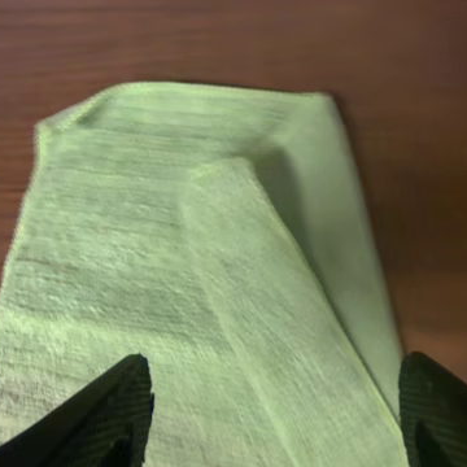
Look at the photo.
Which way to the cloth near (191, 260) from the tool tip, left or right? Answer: left
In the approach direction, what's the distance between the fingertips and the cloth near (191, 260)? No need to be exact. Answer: 11 cm
